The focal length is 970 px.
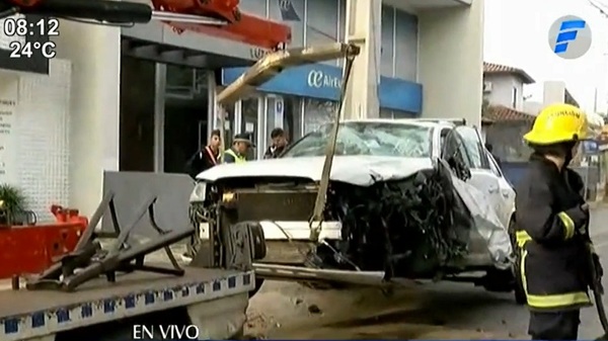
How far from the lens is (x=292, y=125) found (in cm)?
2170

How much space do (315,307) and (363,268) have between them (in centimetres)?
187

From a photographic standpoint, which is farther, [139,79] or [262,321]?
[139,79]

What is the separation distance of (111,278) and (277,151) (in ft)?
21.3

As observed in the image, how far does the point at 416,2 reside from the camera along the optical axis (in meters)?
27.7

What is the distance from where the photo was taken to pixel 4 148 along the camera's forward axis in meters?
13.8

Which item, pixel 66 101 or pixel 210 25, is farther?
pixel 66 101

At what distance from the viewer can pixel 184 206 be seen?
14734mm

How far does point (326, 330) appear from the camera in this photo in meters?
7.64

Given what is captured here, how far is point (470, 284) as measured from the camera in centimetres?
1252

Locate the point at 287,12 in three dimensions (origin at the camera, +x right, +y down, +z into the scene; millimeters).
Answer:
(-363, -3436, 21062)

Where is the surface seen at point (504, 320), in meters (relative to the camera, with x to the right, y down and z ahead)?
(1.99, 1.49, 9.62)

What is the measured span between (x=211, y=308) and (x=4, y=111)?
893cm

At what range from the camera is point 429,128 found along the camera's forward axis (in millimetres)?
9844

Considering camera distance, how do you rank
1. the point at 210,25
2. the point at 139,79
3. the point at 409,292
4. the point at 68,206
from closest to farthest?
the point at 210,25
the point at 409,292
the point at 68,206
the point at 139,79

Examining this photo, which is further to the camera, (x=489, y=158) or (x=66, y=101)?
(x=66, y=101)

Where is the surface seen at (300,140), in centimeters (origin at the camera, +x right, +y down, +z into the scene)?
(-4, -32, 1035)

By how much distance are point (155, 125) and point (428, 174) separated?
10.2 m

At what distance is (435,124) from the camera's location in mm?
9938

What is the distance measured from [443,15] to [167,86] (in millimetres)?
13032

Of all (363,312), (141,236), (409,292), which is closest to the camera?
(141,236)

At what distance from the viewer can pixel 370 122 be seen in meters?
10.2

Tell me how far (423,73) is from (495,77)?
33075mm
